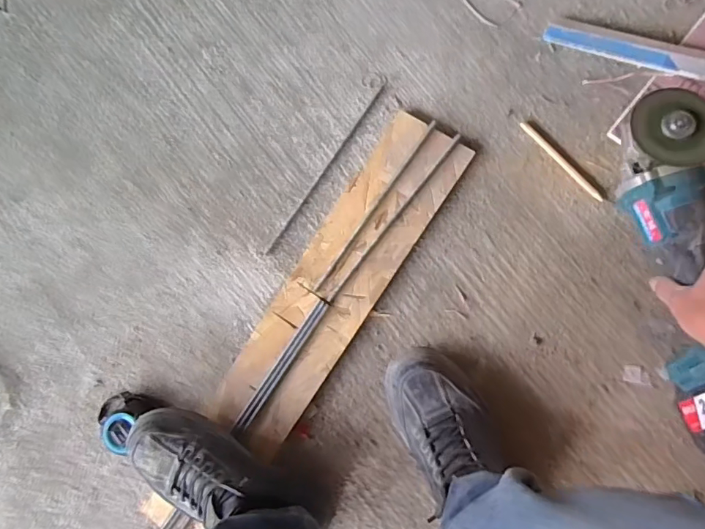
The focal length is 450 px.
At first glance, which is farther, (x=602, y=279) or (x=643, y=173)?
(x=602, y=279)

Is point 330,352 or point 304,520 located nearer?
point 304,520

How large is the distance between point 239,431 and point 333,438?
12.2cm

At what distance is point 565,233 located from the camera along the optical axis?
1.910 ft

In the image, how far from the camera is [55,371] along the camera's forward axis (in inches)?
24.09

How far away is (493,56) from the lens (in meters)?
0.593

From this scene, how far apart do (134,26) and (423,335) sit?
0.589 meters

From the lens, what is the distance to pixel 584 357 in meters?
0.574

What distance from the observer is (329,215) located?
588 millimetres

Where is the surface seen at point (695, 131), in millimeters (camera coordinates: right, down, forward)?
(342, -134, 493)

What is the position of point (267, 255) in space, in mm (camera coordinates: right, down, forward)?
(-115, -12, 598)

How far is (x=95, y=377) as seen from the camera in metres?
0.607

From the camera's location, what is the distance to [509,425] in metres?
0.572

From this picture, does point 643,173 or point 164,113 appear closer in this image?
point 643,173

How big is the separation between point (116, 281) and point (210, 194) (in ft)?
0.595

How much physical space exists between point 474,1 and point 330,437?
1.934 feet

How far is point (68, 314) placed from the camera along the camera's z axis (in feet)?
1.994

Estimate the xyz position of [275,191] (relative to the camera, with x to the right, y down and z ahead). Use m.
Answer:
(-0.104, -0.097, 0.599)

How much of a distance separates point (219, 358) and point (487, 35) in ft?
1.789

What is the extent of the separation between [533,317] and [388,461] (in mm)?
252

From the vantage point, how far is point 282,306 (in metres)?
0.578
